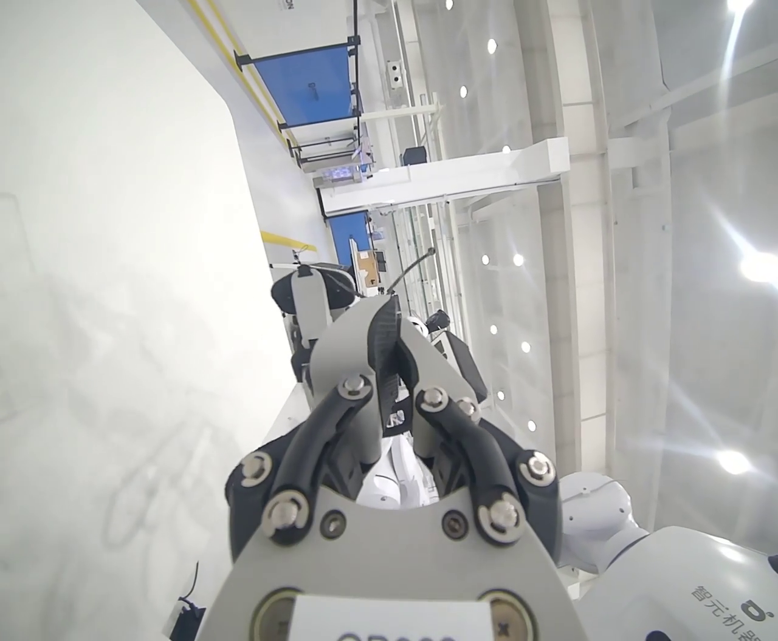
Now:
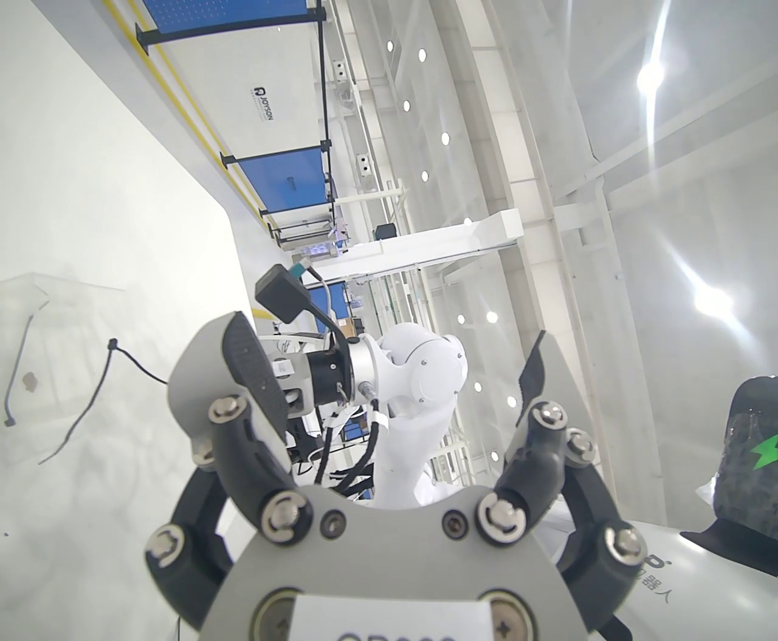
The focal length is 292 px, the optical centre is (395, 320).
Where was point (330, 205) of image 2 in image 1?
[356, 121]
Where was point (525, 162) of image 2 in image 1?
[583, 81]
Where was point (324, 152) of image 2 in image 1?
[352, 55]
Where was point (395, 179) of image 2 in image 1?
[429, 94]
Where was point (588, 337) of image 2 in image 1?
[619, 290]
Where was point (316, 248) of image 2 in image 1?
[338, 171]
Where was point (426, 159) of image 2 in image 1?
[467, 70]
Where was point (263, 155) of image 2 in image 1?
[281, 55]
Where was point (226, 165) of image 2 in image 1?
[241, 66]
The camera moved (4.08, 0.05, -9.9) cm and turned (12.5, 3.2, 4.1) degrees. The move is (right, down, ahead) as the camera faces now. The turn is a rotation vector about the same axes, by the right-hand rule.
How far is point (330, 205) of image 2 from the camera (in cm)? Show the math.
Match in image 1: (356, 121)
Lens distortion: small
With the camera's turn undone = (356, 121) rotated by (-12.5, -3.2, -4.1) degrees = (334, 205)
Disparity in x = 334 - 330 = 4 px, too small to triangulate
Depth ≈ 416.3 cm
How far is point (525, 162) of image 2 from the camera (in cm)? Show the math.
Match in image 1: (583, 81)
Lens distortion: too large to triangulate
Depth ≈ 426.4 cm
